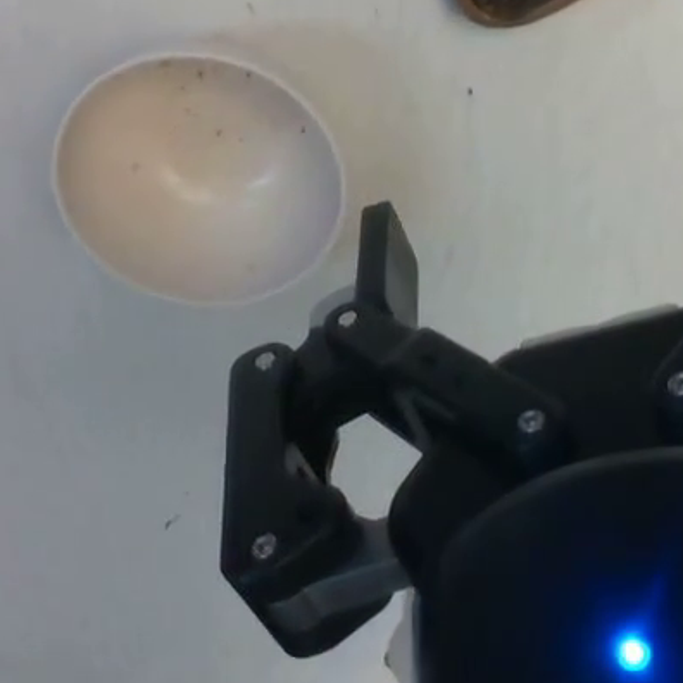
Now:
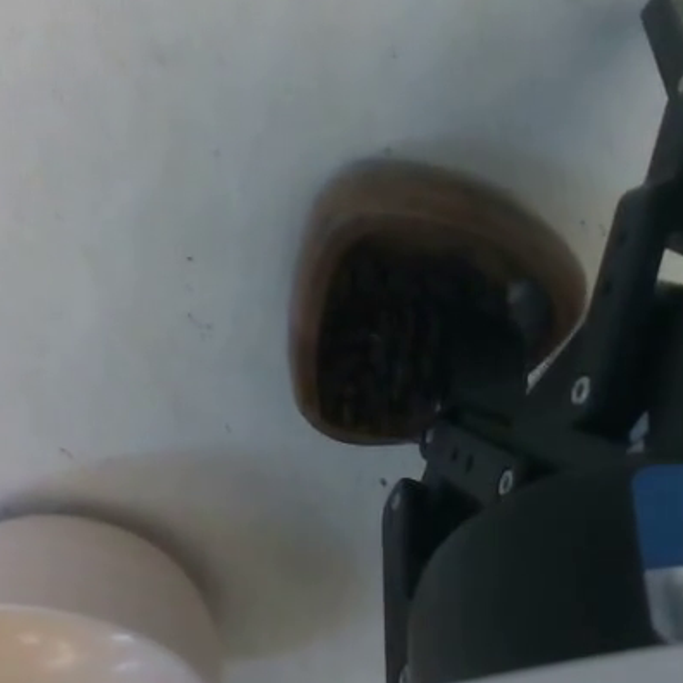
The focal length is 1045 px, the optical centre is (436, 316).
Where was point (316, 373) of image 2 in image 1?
out of view
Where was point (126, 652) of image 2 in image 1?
[236, 209]
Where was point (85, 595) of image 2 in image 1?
[279, 80]
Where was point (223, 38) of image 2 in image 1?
out of view
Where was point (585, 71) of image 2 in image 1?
out of view
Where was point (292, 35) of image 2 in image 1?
out of view
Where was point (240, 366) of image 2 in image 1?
out of view
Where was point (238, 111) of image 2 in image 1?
out of view
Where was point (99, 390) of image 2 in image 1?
out of view
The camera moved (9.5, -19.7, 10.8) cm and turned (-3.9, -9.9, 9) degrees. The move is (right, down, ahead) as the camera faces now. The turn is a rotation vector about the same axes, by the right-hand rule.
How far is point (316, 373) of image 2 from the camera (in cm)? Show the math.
In image 1: out of view, so can't triangulate
Depth by eye ≈ 28.9 cm
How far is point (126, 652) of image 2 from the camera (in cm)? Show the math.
In image 1: (236, 209)
Lens distortion: small
Without the rotation = (236, 209) rotated by (3.9, 9.9, -9) degrees = (398, 158)
Shift in y = 158 − 652 = -494 px
Pixels from centre = 158 − 316 = -158 px
Depth = (focal length × move down − pixels from centre × move ahead) / shift = (1045 × (-19.7) − (-158) × 10.8) / (-494) = (-20586.5 − (-1706.4)) / (-494) = -18880.1 / (-494) = 38.2 cm
